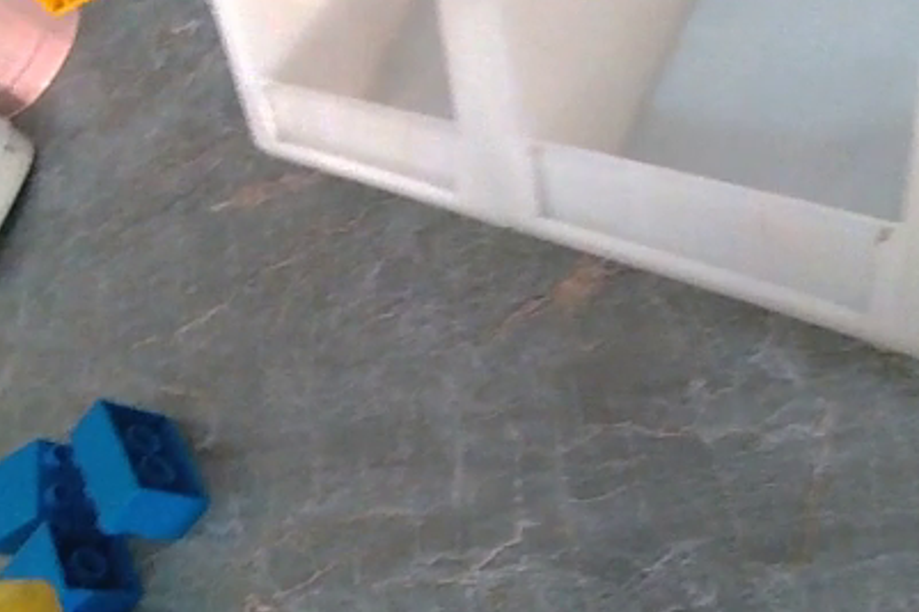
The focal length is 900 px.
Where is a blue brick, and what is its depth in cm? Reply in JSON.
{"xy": [145, 489], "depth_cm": 30.0}
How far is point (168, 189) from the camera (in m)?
0.404
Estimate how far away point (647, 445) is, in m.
0.243
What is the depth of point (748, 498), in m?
0.224
